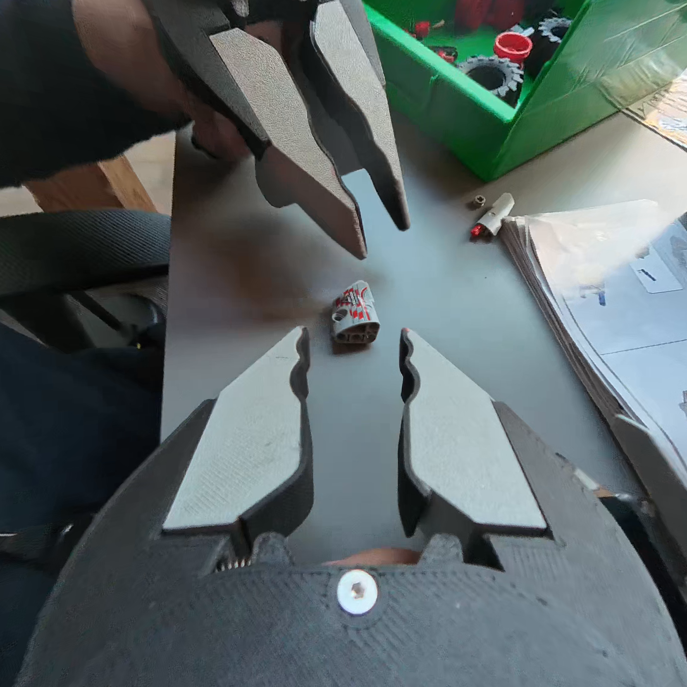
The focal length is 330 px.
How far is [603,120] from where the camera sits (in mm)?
288

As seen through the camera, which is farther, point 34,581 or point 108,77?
point 108,77

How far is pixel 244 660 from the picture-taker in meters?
0.041

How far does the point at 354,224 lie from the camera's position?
0.163m

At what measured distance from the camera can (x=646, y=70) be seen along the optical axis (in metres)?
0.255

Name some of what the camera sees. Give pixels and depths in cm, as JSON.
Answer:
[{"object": "small tan bush", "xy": [479, 200], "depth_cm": 23.8}, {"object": "open instruction booklet", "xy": [646, 331], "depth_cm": 18.2}, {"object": "green bin", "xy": [530, 95], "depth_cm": 18.2}]

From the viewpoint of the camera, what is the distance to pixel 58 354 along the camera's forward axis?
25.5 centimetres

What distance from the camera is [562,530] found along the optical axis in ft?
0.191

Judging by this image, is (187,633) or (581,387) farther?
(581,387)

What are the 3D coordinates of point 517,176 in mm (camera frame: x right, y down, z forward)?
(132, -122, 252)

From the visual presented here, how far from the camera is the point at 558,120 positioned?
23.1cm

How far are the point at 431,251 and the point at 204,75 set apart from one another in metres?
0.143

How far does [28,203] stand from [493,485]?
67.33 inches

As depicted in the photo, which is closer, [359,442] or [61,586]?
[61,586]

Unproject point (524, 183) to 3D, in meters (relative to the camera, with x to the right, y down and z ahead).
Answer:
(0.135, -0.116, 0.249)

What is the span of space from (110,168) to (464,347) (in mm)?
1026

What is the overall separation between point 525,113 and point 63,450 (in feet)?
1.080

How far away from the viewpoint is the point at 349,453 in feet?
0.516
